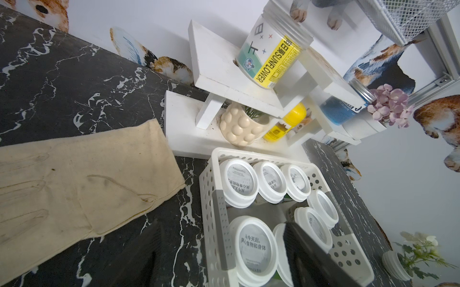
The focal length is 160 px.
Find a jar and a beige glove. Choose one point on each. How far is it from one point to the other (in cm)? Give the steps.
Jar: pixel (278, 39), depth ≈ 21.5 cm
Beige glove: pixel (79, 184), depth ≈ 18.9 cm
Gap in the image plane ≈ 30.0 cm
Depth gap = 21.5 - 18.9 = 2.6 cm
Straight-line distance = sqrt(gap in the image plane^2 + depth gap^2) = sqrt(30.0^2 + 2.6^2) = 30.1 cm
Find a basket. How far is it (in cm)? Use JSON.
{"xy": [347, 254], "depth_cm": 33.0}
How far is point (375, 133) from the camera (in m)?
0.373
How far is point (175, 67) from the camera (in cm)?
41.5
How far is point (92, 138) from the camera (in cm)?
22.7
